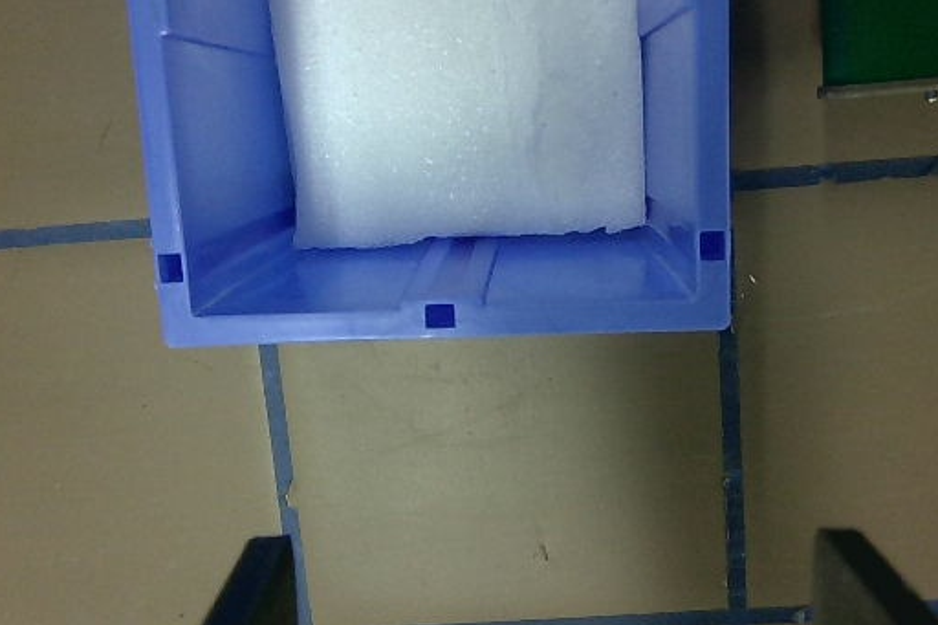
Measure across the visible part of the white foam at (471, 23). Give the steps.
Actual size ≈ 16.3 cm
Edge pixels: (274, 27), (635, 20)
Apparent size = √((635 − 274)² + (27 − 20)²) = 361 px
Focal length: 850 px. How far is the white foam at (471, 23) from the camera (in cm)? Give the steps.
Depth = focal length × actual size ÷ apparent size = 850 × 16.3 ÷ 361 = 38.4 cm
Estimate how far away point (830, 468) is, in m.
0.447
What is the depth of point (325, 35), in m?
0.388
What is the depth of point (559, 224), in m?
0.398
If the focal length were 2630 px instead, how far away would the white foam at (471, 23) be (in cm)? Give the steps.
Depth = focal length × actual size ÷ apparent size = 2630 × 16.3 ÷ 361 = 118.8 cm
